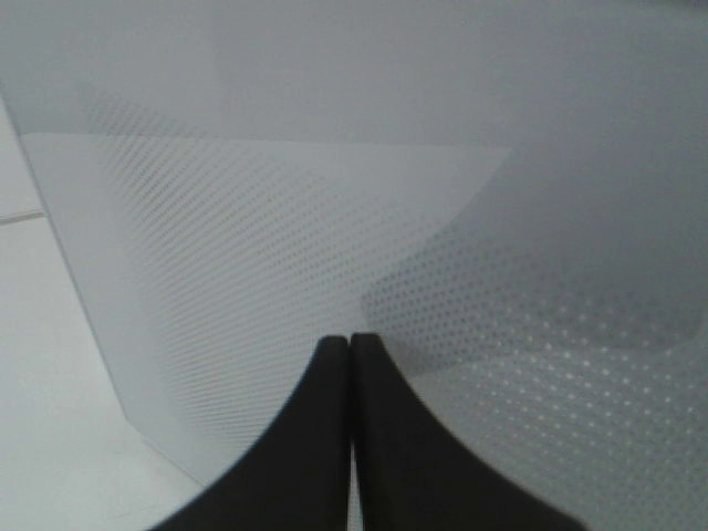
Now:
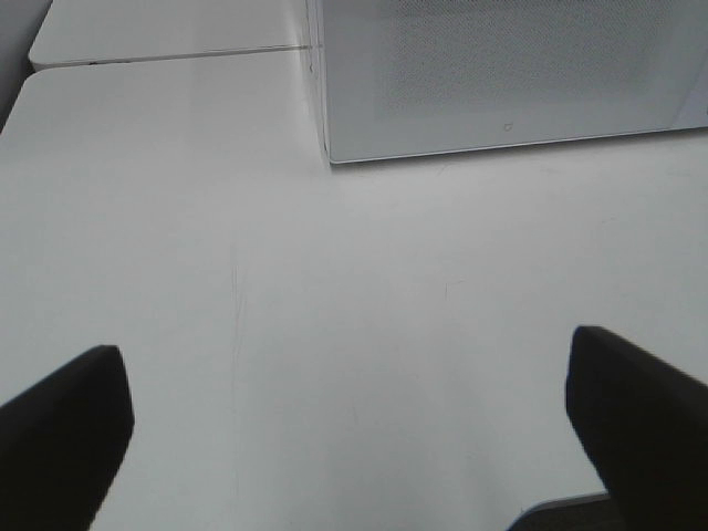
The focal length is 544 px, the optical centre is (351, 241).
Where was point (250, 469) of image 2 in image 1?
out of view
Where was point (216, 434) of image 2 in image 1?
out of view
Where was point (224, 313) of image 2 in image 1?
out of view
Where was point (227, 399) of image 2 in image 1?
out of view
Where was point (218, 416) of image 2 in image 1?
out of view
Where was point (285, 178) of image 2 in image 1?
[60, 505]
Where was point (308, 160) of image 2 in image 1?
[108, 448]
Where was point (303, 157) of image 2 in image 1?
[99, 441]
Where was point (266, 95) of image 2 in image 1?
[34, 313]
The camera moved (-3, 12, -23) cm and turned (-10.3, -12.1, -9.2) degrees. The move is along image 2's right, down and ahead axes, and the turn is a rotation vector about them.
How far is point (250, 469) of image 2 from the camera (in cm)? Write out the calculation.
Same point in image 1: out of view, so can't triangulate
Depth by eye ≈ 35.8 cm
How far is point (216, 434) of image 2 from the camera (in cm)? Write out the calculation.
Same point in image 1: out of view, so can't triangulate
Depth by eye ≈ 37.4 cm
